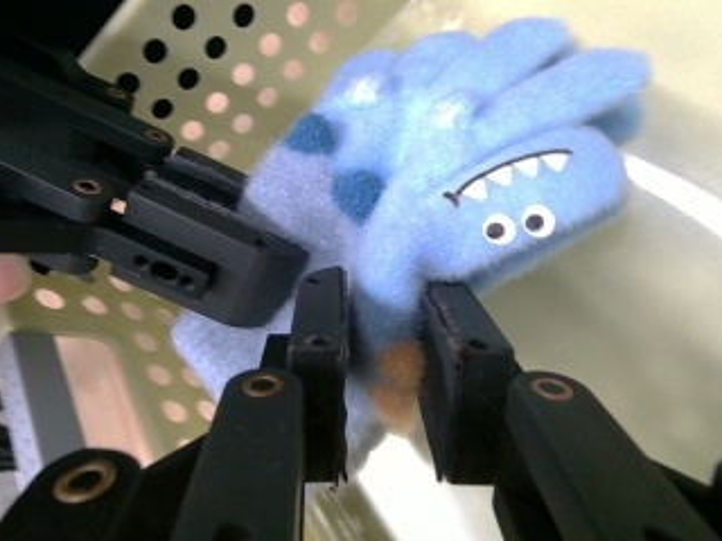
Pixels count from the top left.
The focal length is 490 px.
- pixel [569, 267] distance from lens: 6 inches.
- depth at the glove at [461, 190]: 3 inches.
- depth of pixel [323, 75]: 8 inches.
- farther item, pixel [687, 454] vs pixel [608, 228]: Pixel [608, 228].
